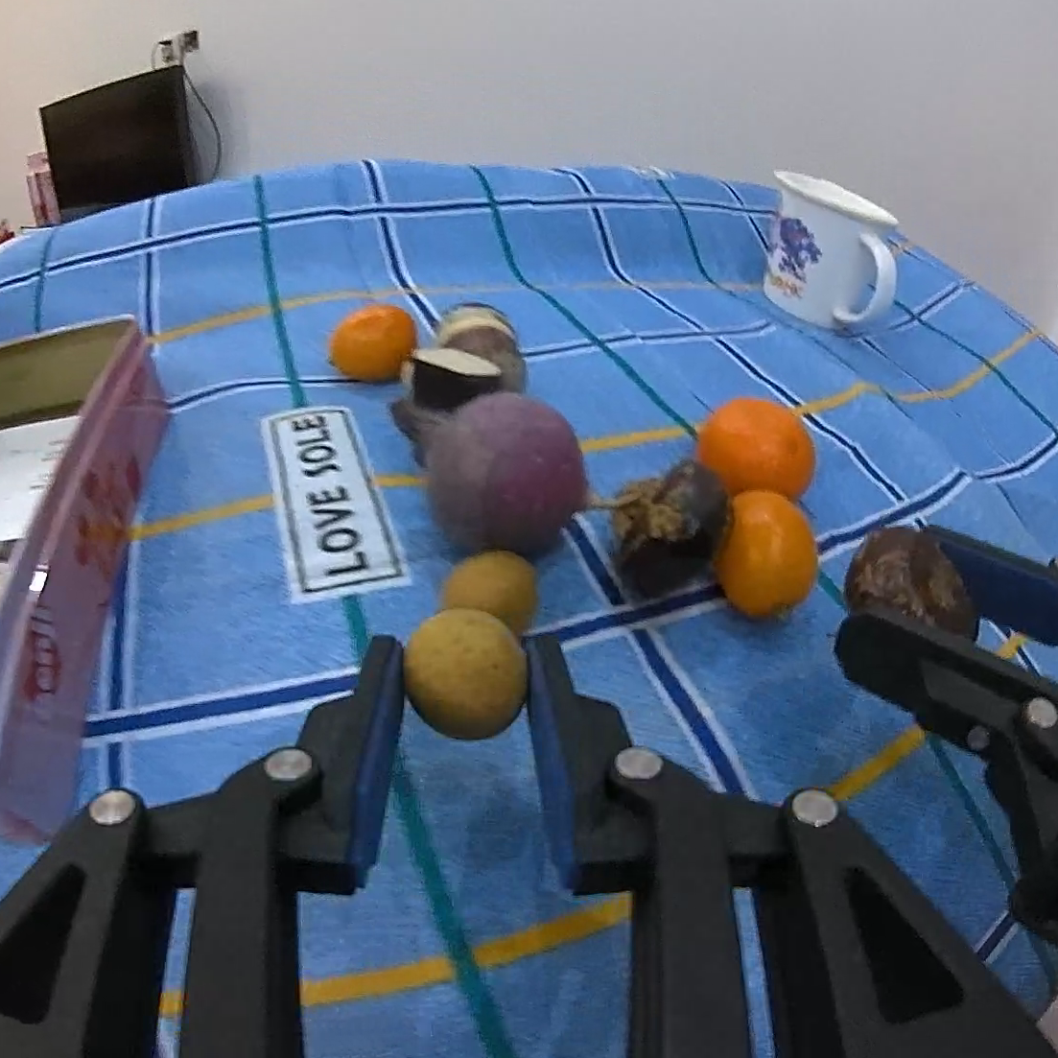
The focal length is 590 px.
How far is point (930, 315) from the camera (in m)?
0.34
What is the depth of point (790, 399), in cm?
26.6
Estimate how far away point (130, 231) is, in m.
0.31
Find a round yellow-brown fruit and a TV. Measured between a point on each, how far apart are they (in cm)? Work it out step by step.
Round yellow-brown fruit: at (467, 670), depth ≈ 10.7 cm
TV: at (121, 141), depth ≈ 133.3 cm
Difference in the image plane ≈ 158.9 cm
Depth difference = 133.3 − 10.7 = 122.6 cm
Total distance = √(difference in the image plane² + depth difference²) = √(158.9² + 122.6²) = 200.7 cm
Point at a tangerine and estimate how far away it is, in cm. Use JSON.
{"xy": [755, 444], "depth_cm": 19.1}
